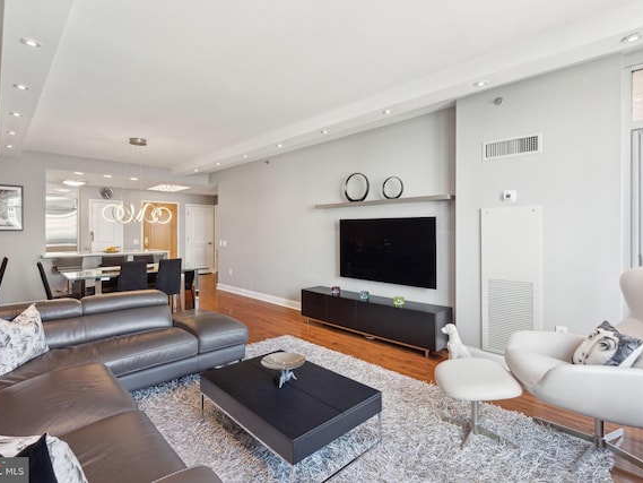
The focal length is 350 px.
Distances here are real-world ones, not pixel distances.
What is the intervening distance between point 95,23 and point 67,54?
2.10 ft

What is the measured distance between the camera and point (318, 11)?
2.36 m

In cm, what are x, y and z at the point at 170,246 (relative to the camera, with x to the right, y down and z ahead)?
(-428, 13, 987)

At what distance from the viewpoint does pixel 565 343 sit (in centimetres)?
253

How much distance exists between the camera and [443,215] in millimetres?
4127

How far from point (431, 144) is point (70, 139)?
5.27 meters

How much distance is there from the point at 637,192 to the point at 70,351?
4.47m

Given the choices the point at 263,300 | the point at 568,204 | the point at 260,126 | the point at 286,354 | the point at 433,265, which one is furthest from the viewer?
the point at 263,300

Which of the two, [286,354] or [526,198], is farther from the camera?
[526,198]

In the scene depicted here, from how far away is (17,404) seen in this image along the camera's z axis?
5.86 feet

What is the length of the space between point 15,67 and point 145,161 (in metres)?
4.37

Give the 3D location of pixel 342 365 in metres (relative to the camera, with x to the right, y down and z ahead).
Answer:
(0.21, 1.22, 3.47)

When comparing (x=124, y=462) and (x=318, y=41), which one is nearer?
(x=124, y=462)

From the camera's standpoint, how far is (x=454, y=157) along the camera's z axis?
3987mm

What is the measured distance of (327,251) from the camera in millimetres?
5481

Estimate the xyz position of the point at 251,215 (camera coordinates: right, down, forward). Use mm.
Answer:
(-1399, -516, 6991)

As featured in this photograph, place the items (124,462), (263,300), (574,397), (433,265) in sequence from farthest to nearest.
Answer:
(263,300) → (433,265) → (574,397) → (124,462)

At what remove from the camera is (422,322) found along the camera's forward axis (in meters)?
3.81

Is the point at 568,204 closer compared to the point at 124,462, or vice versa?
the point at 124,462

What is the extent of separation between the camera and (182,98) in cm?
381

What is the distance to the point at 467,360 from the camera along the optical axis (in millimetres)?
2479

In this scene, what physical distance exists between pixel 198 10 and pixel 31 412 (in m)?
2.52

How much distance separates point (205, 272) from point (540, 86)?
31.4ft
